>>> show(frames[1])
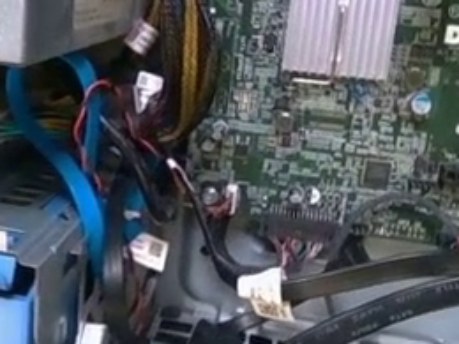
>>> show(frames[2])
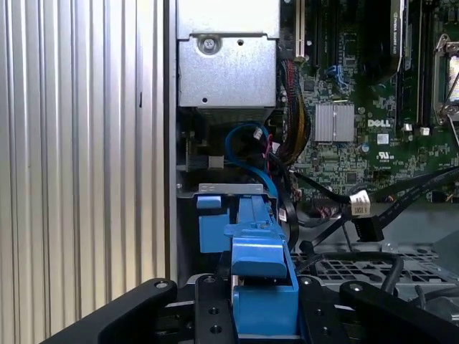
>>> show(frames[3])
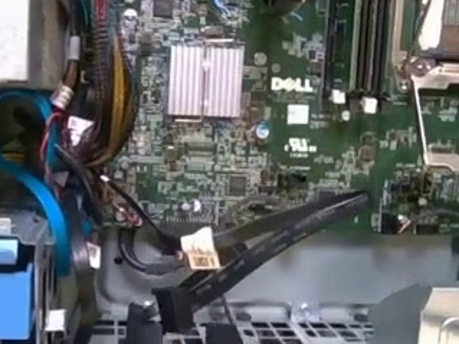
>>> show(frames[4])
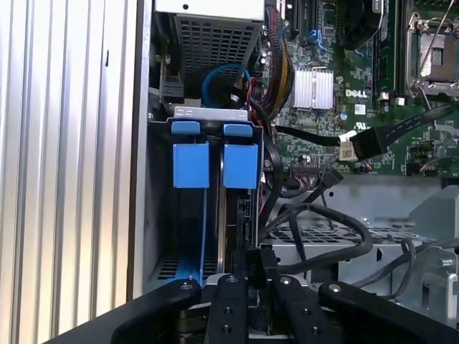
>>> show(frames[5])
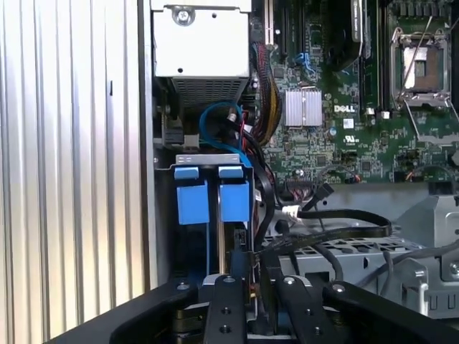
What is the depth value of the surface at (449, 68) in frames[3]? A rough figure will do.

About 37 cm.

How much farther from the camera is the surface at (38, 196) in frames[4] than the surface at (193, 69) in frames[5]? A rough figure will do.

12 cm.

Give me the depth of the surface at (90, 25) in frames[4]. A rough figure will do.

About 31 cm.

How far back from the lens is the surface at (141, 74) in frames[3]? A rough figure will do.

About 34 cm.

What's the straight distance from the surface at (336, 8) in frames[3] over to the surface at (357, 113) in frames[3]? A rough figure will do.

About 7 cm.

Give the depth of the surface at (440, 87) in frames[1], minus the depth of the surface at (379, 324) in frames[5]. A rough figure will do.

22 cm.

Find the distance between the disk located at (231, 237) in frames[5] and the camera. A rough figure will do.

About 20 cm.

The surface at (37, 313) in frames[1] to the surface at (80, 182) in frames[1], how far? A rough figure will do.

About 5 cm.

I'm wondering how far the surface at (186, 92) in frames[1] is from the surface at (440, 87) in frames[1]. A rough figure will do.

About 12 cm.

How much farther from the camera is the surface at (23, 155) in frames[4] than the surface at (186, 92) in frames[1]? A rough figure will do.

5 cm.

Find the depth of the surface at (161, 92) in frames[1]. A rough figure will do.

About 26 cm.

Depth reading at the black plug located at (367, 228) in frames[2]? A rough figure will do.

About 16 cm.

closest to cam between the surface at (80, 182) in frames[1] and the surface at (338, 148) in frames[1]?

The surface at (80, 182) in frames[1].

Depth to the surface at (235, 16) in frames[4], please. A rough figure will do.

About 16 cm.

